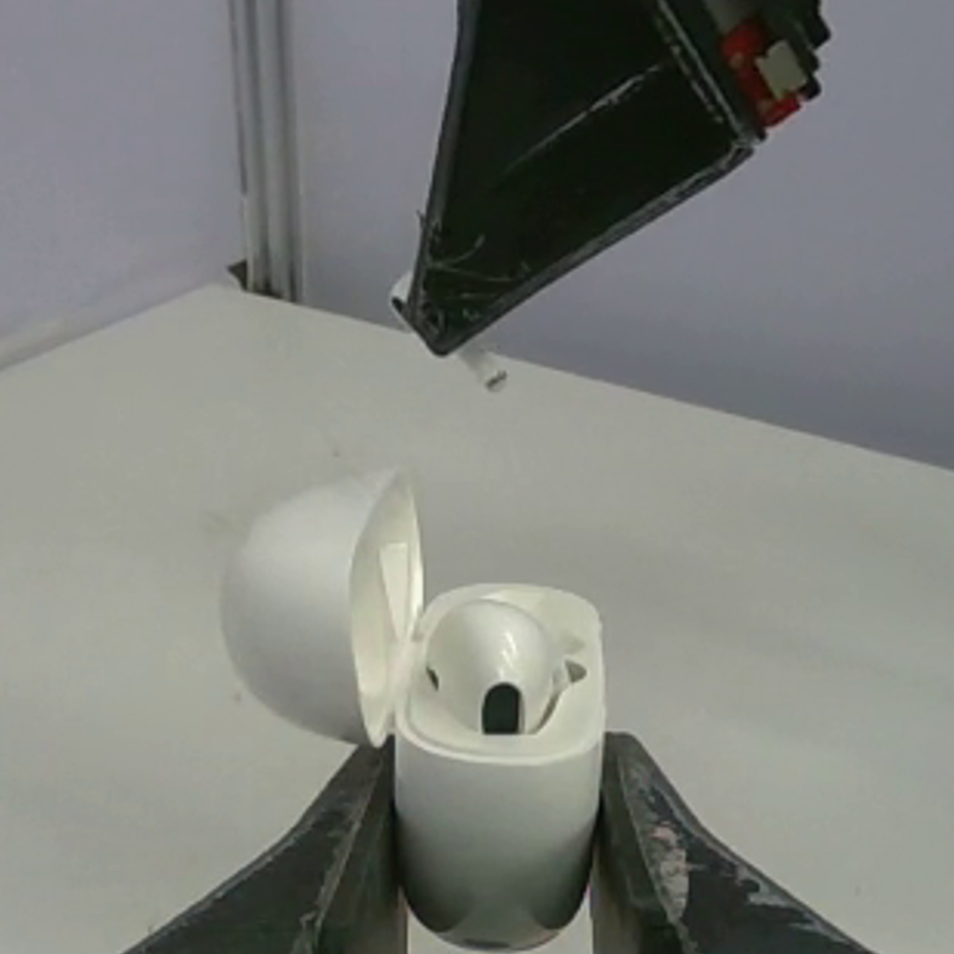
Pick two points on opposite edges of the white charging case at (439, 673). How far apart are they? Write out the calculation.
Actual span ≈ 4.7 cm
Opposite edges: (305, 492), (588, 874)
Span in pixels = sqrt((588 - 305)^2 + (874 - 492)^2) = 475 px
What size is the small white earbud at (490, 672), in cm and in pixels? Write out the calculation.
Actual span ≈ 1.3 cm
Opposite edges: (450, 713), (540, 623)
Span in pixels = sqrt((540 - 450)^2 + (713 - 623)^2) = 127 px
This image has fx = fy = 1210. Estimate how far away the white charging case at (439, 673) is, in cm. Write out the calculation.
Distance = focal length * actual span / span in pixels = 1210 * 4.7 / 475 = 12.0 cm
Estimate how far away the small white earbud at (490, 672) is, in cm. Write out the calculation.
Distance = focal length * actual span / span in pixels = 1210 * 1.3 / 127 = 12.4 cm
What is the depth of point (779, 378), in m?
0.813
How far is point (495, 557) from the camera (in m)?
0.601
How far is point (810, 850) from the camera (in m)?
0.442
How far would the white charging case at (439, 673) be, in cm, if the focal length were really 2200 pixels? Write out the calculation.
Distance = focal length * actual span / span in pixels = 2200 * 4.7 / 475 = 21.8 cm
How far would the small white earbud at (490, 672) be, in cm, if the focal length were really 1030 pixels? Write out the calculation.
Distance = focal length * actual span / span in pixels = 1030 * 1.3 / 127 = 10.5 cm
